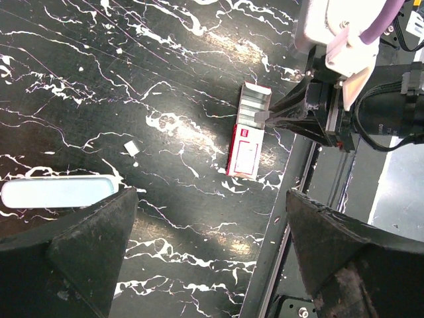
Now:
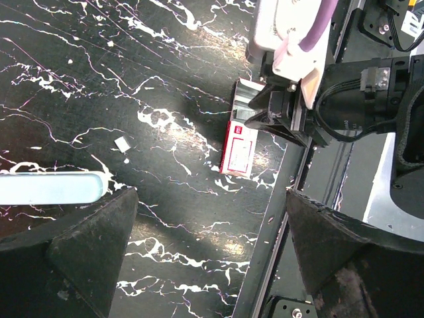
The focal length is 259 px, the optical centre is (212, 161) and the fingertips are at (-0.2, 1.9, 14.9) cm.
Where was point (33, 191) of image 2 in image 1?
[47, 195]
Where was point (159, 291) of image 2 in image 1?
[169, 290]
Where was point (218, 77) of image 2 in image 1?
[224, 81]
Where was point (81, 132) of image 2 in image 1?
[92, 137]
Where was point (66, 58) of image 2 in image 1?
[77, 66]
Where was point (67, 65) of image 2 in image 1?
[78, 73]
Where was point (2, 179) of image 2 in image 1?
[18, 183]
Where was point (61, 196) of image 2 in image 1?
[74, 199]
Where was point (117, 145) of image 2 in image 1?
[126, 149]
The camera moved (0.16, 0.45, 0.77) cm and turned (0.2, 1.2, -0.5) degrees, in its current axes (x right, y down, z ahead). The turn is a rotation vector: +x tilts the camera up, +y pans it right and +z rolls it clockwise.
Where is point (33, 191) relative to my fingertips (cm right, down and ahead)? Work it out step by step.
Match in image 1: (47, 195)
Lens distortion: small
Corrected for the turn = (47, 195) rotated by (-0.2, -1.2, 0.5) degrees = (39, 195)
Shift in x = 39 − 33 = 6 px, too small to triangulate
Estimated depth ≈ 24.1 cm
Right of the camera ≈ -16.9 cm
Down from the camera ≈ 2.9 cm
Offset = (right, down, depth) − fingertips = (-16.9, 2.9, 24.1) − (-0.2, 1.9, 14.9) = (-16.7, 1.0, 9.2) cm
Would closing now pinch that exact spot? no
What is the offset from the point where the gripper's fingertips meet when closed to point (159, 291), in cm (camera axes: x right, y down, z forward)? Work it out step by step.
Match in image 1: (169, 290)
Lens distortion: small
Corrected for the turn = (169, 290) rotated by (-0.2, -1.2, 0.5) degrees = (162, 291)
Shift in x = 162 − 159 = 3 px, too small to triangulate
Estimated depth ≈ 32.2 cm
Right of the camera = (x − centre x) × depth ÷ focal length = (159 − 212) × 32.2 ÷ 259 = -6.6 cm
Down from the camera = (y − centre y) × depth ÷ focal length = (291 − 161) × 32.2 ÷ 259 = 16.2 cm
Offset = (right, down, depth) − fingertips = (-6.6, 16.2, 32.2) − (-0.2, 1.9, 14.9) = (-6.4, 14.3, 17.3) cm
Would closing now pinch that exact spot? no
